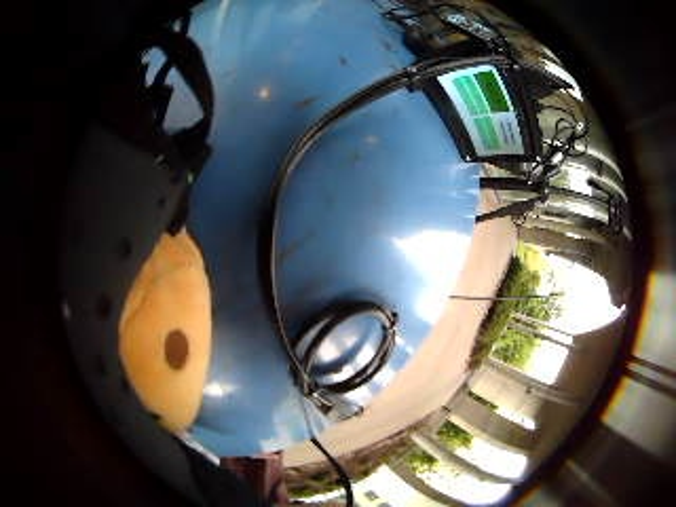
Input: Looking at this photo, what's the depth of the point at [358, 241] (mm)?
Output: Somewhere near 102 mm.
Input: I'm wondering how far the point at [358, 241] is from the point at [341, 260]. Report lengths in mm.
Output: Roughly 16 mm.
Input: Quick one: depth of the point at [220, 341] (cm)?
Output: Roughly 6.6 cm from the viewpoint.
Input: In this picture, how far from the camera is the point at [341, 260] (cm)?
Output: About 9.9 cm.
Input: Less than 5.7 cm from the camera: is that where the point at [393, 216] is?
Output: no
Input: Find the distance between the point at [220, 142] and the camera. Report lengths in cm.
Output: I'd estimate 5.3 cm.
